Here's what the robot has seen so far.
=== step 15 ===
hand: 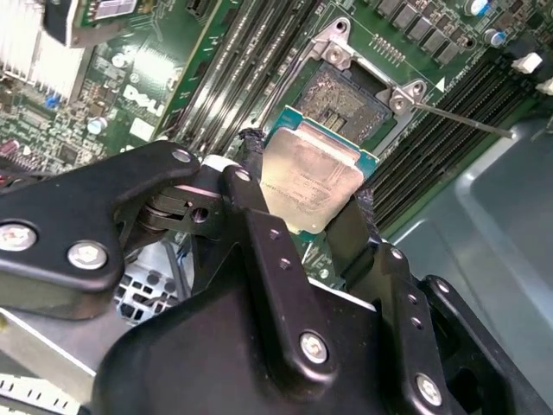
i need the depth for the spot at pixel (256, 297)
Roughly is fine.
72 mm.
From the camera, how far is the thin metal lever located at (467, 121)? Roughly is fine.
153 mm.
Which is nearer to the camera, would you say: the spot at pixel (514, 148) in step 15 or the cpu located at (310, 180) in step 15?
The cpu located at (310, 180) in step 15.
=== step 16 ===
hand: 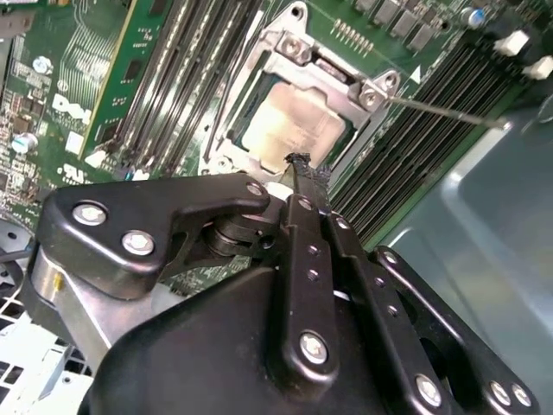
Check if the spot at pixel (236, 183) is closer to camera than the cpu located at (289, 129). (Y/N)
Y.
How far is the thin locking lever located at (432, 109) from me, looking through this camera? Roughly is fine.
177 mm.
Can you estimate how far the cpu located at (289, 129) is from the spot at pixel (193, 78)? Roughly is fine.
53 mm.
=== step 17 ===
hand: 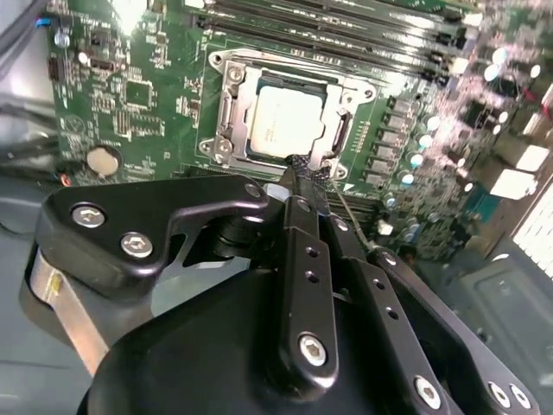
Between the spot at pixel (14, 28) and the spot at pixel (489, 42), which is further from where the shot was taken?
The spot at pixel (489, 42).
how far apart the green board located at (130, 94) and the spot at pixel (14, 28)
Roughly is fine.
63 mm.
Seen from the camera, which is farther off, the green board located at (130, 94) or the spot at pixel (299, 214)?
The green board located at (130, 94).
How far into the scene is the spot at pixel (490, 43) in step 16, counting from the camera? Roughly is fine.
151 mm.
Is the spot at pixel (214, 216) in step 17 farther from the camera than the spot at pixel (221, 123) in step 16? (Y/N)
N.
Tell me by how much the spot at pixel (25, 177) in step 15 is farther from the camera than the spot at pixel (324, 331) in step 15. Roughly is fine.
167 mm.
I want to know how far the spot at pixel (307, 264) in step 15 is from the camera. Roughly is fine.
272 mm.
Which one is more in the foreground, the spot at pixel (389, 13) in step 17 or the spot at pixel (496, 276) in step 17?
The spot at pixel (389, 13) in step 17.
